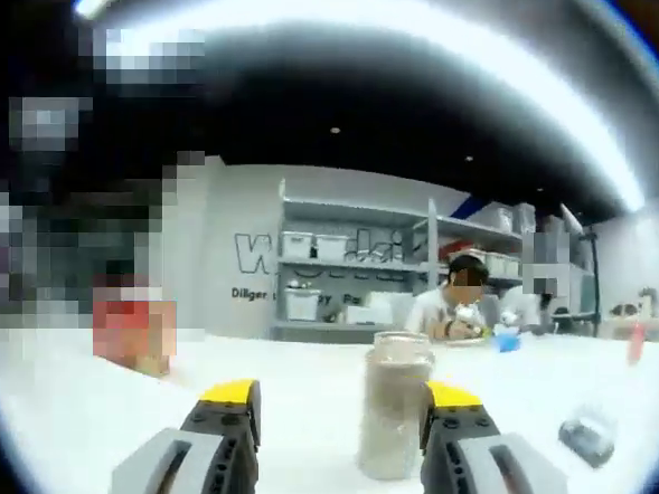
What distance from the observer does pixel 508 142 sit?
1.897 metres

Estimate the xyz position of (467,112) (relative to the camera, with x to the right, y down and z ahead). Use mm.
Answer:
(1292, -1361, 1736)

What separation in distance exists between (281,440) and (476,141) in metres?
2.896

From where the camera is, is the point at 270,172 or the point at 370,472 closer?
the point at 370,472

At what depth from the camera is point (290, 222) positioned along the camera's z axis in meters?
2.663

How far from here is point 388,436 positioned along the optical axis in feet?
0.572

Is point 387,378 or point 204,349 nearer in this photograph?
point 387,378

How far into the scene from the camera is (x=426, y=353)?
8.08 inches

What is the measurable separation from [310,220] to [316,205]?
47.0cm

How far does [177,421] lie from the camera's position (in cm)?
22.3

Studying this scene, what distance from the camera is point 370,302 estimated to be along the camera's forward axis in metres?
2.109

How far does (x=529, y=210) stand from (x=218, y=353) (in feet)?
12.551

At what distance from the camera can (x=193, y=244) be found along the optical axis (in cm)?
232.9

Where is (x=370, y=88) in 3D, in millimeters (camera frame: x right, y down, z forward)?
(343, -1434, 1750)

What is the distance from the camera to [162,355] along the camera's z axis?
378 millimetres

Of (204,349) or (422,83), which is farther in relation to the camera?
(422,83)

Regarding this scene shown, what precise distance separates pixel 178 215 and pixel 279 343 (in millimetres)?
2284

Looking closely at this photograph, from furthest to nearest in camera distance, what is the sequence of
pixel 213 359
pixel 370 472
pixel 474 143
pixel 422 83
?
pixel 474 143 → pixel 422 83 → pixel 213 359 → pixel 370 472

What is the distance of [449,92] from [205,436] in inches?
93.74

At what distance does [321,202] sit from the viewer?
7.146ft

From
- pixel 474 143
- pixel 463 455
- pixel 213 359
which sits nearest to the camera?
pixel 463 455

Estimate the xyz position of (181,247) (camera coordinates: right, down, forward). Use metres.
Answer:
(-1.666, -0.038, 2.300)

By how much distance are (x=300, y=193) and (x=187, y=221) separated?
54.72 inches
